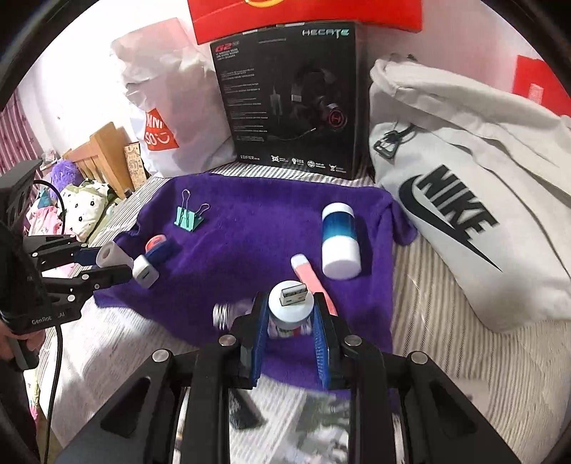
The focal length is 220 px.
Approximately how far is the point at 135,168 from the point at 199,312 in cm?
75.7

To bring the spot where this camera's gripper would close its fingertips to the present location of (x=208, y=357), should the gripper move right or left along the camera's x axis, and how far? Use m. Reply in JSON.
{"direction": "left", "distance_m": 0.030}

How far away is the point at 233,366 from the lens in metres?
0.069

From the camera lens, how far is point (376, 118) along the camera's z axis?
0.789ft

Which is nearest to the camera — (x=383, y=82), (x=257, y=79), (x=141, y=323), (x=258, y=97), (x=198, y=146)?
(x=383, y=82)

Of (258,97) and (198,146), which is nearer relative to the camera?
(258,97)

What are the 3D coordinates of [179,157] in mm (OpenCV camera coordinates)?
(-194, -150, 329)

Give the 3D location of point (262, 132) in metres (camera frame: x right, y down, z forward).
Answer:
(-0.045, -0.175, 0.315)

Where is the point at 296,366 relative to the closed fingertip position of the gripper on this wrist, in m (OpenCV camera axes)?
(0.003, 0.051, 0.008)

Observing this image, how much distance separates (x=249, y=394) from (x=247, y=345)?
12.1 centimetres

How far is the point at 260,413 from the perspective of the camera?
141 mm

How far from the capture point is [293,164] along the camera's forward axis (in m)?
0.343

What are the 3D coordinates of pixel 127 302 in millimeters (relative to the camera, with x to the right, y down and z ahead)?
(-180, 67, 187)

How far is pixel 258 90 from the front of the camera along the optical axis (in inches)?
10.08

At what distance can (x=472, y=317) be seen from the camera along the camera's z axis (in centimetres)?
16.4

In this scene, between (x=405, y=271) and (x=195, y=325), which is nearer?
(x=195, y=325)

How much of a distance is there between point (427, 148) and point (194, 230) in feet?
1.003

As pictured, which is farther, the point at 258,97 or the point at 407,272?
the point at 258,97

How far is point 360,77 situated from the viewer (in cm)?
20.1

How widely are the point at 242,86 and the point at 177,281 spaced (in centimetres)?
28.3

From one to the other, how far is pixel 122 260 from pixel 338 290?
20.9 centimetres

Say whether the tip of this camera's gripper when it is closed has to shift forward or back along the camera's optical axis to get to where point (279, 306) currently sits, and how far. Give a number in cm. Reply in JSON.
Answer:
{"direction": "back", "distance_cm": 2.6}

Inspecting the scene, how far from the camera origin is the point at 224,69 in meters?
0.240

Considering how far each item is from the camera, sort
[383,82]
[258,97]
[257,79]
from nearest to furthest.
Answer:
[383,82]
[257,79]
[258,97]

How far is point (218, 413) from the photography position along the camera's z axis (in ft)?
0.147

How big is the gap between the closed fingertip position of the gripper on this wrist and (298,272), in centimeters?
8.2

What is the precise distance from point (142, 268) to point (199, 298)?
0.083 m
